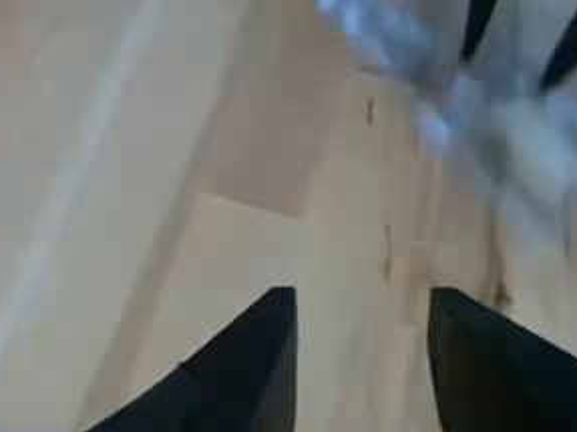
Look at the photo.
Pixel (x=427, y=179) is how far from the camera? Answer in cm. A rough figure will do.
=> I'd estimate 28 centimetres.
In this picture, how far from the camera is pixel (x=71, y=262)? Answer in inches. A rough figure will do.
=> The depth is 9 inches.
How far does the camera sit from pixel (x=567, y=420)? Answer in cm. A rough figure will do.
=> That's 6 centimetres.
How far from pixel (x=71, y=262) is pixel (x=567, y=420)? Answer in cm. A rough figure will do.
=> ~21 centimetres
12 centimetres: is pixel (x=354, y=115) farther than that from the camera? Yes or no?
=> Yes.
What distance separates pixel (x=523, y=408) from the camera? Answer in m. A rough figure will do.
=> Looks like 0.07 metres.
